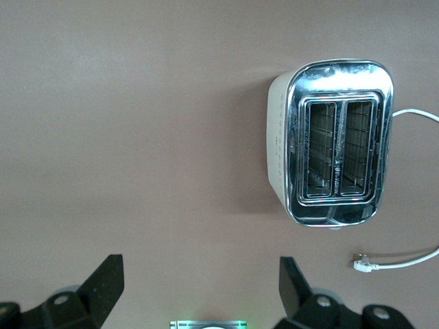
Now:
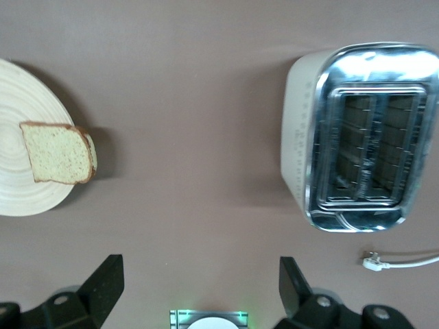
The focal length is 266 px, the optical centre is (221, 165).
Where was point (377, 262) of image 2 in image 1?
[367, 263]
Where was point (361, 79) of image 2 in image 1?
[324, 90]
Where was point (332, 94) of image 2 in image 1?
[301, 103]
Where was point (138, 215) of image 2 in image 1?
[138, 226]
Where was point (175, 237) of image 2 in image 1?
[173, 246]
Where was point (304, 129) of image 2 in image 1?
[281, 135]
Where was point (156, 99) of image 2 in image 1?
[153, 117]
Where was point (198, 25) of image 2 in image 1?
[188, 52]
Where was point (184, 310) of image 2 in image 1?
[184, 321]
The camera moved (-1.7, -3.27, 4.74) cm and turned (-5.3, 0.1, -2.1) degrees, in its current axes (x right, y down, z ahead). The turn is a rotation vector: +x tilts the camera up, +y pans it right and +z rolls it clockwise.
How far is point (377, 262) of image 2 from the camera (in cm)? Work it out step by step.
Match in image 1: (367, 263)
Lens distortion: small
With the camera's turn undone = (367, 263) rotated by (5.3, -0.1, 2.1) degrees = (359, 241)
Parallax in y = 241 − 262 = -21 px
Pixels from centre = 241 − 165 = 76 px
Depth = (focal length × move down − pixels from centre × move ahead) ÷ parallax = (266 × (-3.27) − 76 × 4.74) ÷ (-21) = (-869.82 − 360.24) ÷ (-21) = -1230.06 ÷ (-21) = 58.6 cm
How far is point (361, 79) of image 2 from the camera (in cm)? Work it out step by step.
Match in image 1: (324, 90)
Lens distortion: small
With the camera's turn undone = (324, 90) rotated by (5.3, -0.1, 2.1) degrees = (330, 67)
Parallax in x = 330 − 361 = -31 px
Pixels from centre = 330 − 221 = 109 px
Depth = (focal length × move right − pixels from centre × move ahead) ÷ parallax = (266 × (-1.7) − 109 × 4.74) ÷ (-31) = (-452.2 − 516.66) ÷ (-31) = -968.86 ÷ (-31) = 31.3 cm
